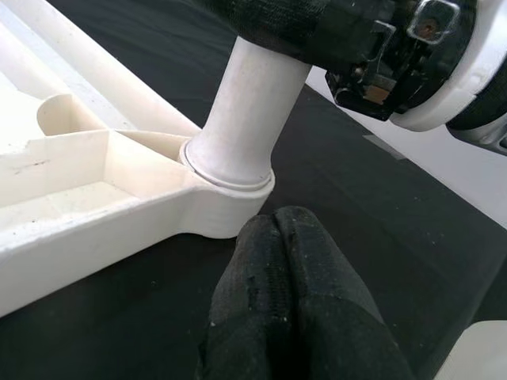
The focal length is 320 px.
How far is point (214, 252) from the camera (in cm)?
21.0
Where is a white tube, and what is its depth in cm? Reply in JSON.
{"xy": [263, 81], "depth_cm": 15.6}
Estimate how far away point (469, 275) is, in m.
0.318
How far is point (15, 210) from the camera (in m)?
0.162
